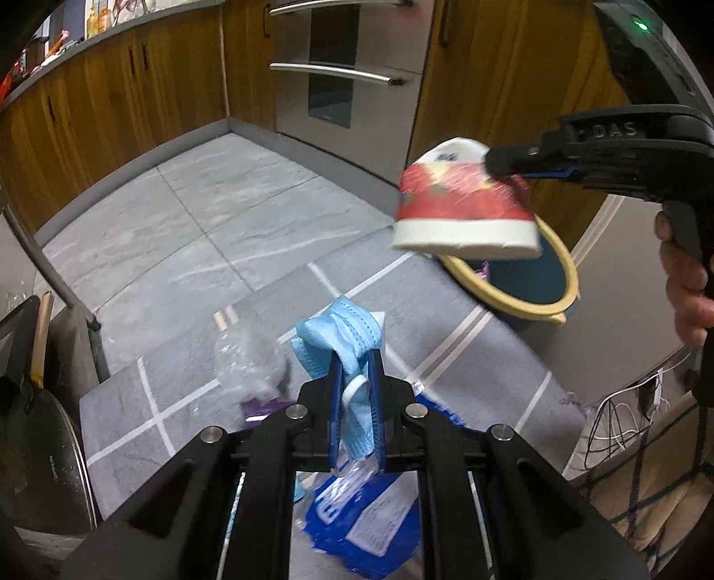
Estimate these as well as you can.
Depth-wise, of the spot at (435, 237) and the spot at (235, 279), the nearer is the spot at (435, 237).
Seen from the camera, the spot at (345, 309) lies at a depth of 12.9 cm.
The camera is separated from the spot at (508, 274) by 50.1 cm.
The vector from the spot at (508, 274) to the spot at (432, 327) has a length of 31.6 cm.
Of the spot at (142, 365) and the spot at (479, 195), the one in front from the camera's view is the spot at (479, 195).
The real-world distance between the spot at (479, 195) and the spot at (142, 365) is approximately 35.9 cm.
